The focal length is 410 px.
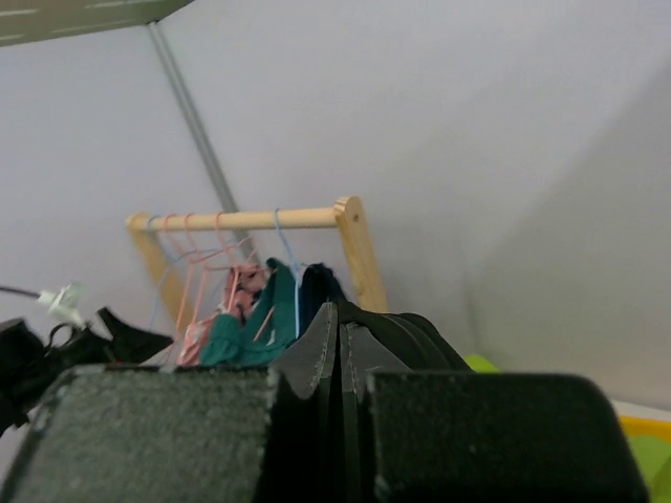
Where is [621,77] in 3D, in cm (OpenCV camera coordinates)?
(29.0, -18.2, 41.8)

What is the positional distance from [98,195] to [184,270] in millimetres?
221

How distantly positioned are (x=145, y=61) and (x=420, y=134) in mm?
592

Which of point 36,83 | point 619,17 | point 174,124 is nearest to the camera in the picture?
point 619,17

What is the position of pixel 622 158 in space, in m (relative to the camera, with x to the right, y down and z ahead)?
(0.315, -0.106, 0.452)

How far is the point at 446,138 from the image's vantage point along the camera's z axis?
0.578 m

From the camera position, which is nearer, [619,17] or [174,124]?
[619,17]

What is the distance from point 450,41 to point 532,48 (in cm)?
10.0

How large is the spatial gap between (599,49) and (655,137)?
0.359 feet

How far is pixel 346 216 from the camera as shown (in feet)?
1.599

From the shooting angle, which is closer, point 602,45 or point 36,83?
point 602,45

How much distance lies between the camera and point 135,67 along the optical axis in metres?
0.801

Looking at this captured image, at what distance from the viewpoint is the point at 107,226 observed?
2.605 feet

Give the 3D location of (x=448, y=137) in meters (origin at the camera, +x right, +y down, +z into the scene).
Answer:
(0.152, -0.163, 0.575)

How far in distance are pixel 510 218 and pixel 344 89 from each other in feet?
1.049

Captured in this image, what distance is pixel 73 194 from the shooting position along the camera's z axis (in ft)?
2.439

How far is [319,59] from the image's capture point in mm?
642

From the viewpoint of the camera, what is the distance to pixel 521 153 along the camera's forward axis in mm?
521

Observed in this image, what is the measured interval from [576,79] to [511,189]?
0.154 metres

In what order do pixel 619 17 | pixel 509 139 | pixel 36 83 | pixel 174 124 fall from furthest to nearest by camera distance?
pixel 174 124 → pixel 36 83 → pixel 509 139 → pixel 619 17

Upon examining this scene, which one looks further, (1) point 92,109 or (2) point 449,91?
(1) point 92,109

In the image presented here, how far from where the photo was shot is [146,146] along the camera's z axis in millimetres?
833

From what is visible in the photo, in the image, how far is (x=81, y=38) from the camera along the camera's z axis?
2.380ft
